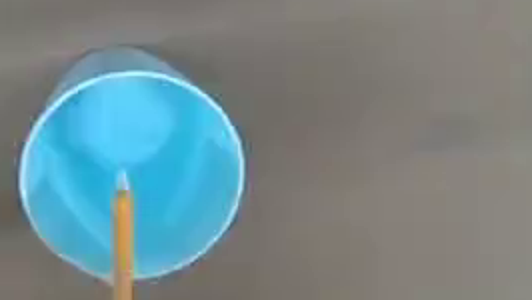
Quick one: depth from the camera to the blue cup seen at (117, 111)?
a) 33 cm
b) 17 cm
a)
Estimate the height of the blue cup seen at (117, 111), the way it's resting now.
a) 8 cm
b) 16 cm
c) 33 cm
a)
